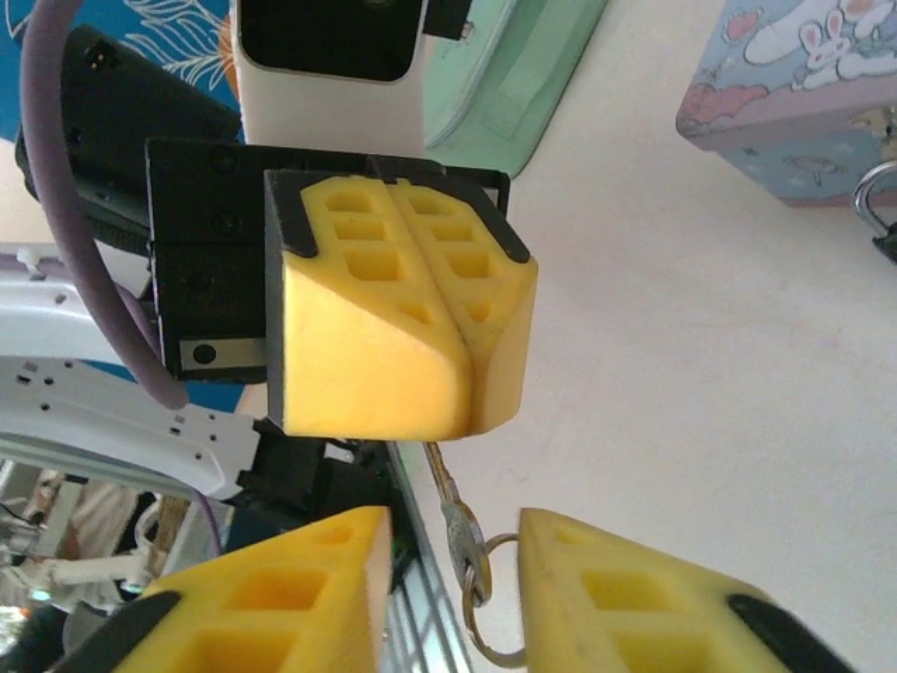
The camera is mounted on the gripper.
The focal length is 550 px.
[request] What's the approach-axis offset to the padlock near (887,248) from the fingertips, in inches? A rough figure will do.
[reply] The padlock near (887,248): 5 in.
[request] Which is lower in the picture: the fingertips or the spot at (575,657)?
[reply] In the picture, the spot at (575,657) appears lower than the fingertips.
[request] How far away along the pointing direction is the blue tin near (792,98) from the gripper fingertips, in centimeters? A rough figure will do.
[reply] The blue tin near (792,98) is 14 cm ahead.
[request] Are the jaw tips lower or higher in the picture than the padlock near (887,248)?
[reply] In the picture, the jaw tips appear lower than the padlock near (887,248).
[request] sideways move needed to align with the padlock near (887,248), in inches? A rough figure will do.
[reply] Approximately 6 in right.
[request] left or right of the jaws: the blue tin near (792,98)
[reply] Confirmed: right.
